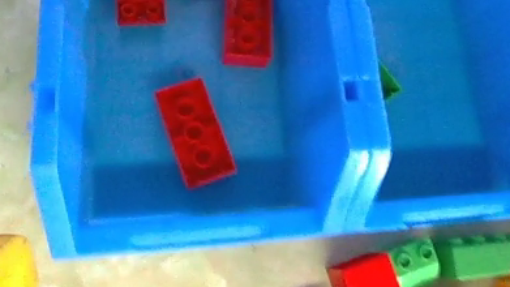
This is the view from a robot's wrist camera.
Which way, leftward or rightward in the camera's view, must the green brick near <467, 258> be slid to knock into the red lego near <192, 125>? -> leftward
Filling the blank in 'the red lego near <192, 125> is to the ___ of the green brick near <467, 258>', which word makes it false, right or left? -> right
